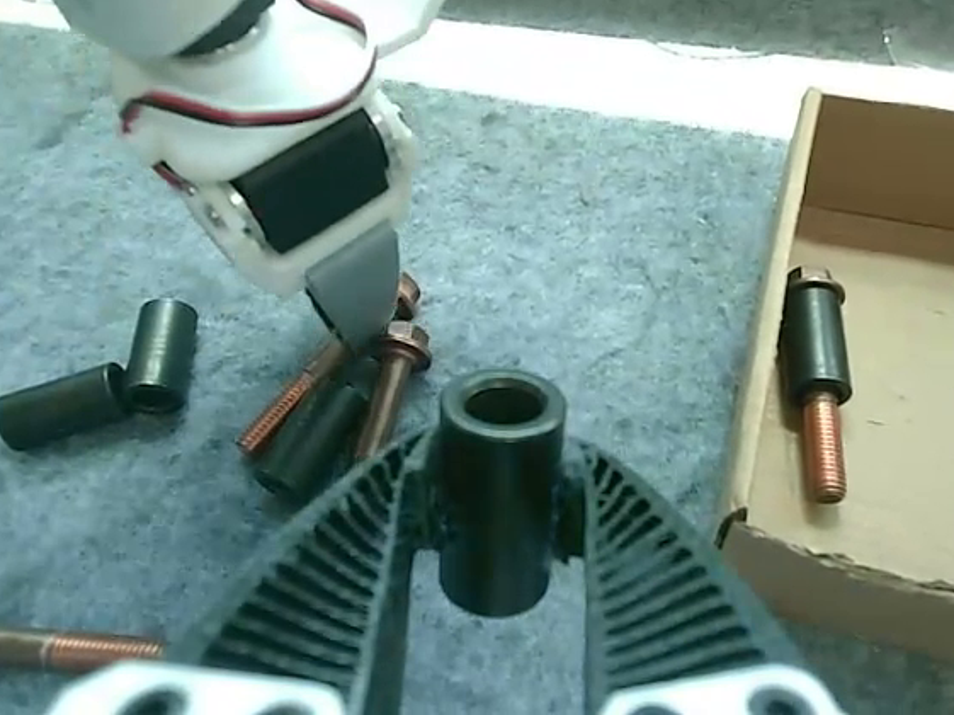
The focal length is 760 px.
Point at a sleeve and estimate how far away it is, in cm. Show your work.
Pixel: (499, 509)
Edges: (487, 617), (502, 370)
Span in pixels = √((502 − 487)² + (617 − 370)²) = 247 px
True span ≈ 3.9 cm
Depth = focal length × true span ÷ span in pixels = 760 × 3.9 ÷ 247 = 12.0 cm
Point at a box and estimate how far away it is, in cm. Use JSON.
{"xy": [760, 407], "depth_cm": 17.5}
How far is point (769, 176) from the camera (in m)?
0.297
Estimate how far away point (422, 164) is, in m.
0.311
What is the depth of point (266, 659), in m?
0.078
